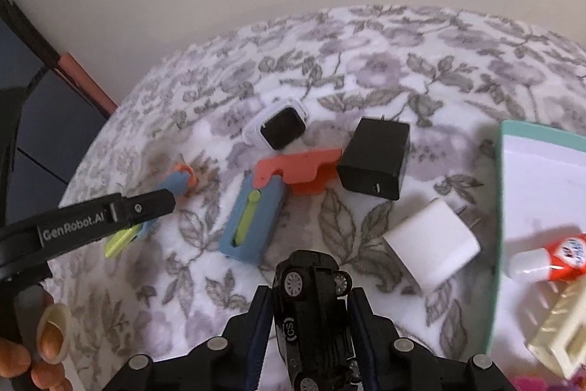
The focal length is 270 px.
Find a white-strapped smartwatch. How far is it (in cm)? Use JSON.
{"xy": [278, 126], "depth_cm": 21.9}
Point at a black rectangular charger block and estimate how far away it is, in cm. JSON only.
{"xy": [374, 165], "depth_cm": 16.1}
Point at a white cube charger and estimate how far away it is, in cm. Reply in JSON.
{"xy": [433, 250], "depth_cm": 13.0}
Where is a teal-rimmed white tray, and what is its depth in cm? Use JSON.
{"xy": [503, 222], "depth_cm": 11.5}
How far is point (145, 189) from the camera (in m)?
0.300
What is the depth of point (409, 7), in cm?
28.2
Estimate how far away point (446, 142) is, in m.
0.179
